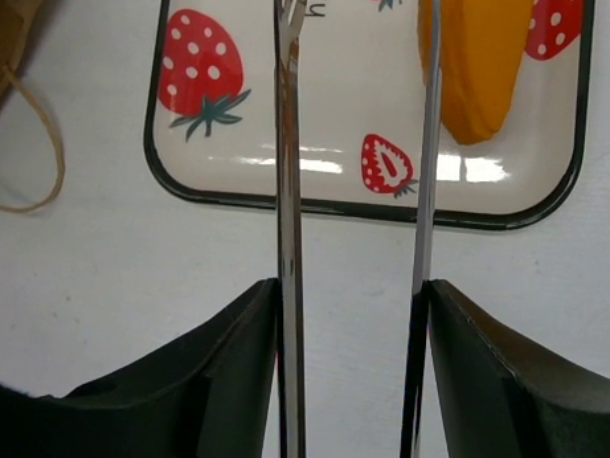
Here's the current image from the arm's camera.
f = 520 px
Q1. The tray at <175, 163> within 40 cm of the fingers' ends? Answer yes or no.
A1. Yes.

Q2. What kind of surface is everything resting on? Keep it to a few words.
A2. A plain, whitish flat surface.

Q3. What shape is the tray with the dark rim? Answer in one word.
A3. Rectangular

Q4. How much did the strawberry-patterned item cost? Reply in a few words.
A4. Can't tell from the photo.

